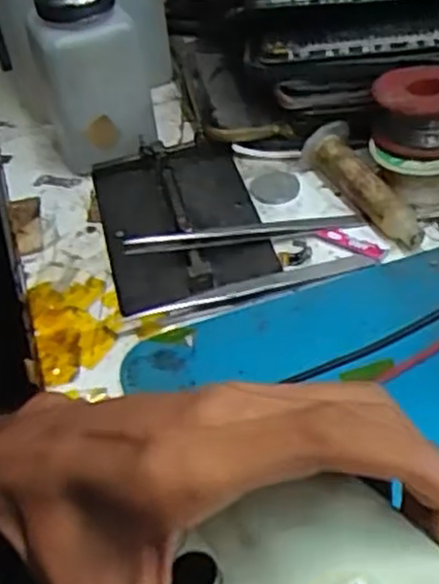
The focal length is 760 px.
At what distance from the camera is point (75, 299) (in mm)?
370

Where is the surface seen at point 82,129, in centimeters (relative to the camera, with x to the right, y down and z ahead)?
(-7.5, -9.0, 41.7)

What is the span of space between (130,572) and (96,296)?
18.2 centimetres

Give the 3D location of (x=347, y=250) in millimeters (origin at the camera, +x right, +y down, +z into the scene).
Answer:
(64, -21, 378)

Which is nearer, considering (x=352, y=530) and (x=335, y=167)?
(x=352, y=530)

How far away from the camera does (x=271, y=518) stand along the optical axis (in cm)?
23.9

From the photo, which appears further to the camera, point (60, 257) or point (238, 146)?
point (238, 146)

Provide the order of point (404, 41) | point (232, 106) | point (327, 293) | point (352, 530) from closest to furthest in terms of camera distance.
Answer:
point (352, 530)
point (327, 293)
point (404, 41)
point (232, 106)

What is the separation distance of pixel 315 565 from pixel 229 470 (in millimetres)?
54

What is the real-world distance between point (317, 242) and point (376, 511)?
17.6cm

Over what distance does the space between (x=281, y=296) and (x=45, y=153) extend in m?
0.19

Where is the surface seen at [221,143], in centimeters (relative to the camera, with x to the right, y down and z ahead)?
(0.1, -8.6, 43.6)

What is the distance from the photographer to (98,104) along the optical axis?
0.41 metres

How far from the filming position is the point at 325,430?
182mm

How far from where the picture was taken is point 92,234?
403 mm

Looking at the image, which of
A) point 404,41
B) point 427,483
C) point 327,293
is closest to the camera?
point 427,483

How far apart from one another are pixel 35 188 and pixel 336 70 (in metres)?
0.18

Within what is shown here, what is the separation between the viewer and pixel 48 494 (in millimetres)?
231

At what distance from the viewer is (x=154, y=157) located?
0.44 meters

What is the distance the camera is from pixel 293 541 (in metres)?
0.23

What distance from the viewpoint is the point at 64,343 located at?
352 millimetres

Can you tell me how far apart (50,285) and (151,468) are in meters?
0.20

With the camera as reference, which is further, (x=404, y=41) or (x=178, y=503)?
(x=404, y=41)
